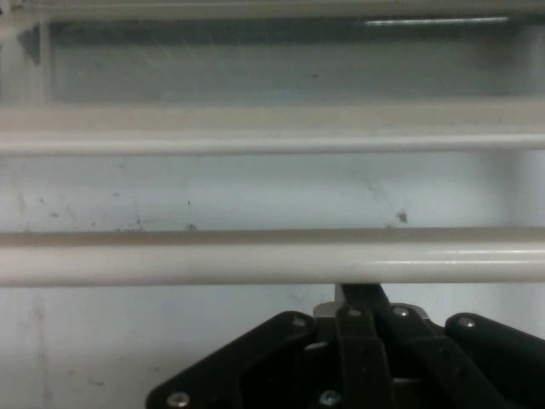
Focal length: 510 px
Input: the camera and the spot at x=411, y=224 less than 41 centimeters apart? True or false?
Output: true
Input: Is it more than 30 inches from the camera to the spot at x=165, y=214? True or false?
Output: false
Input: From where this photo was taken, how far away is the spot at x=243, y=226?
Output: About 32.0 centimeters.
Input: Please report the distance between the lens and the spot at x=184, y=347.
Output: Looks like 31.3 centimeters.
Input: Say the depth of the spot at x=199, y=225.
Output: Somewhere near 32.0 centimeters.
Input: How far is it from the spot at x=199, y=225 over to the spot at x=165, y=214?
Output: The distance is about 2.2 centimeters.
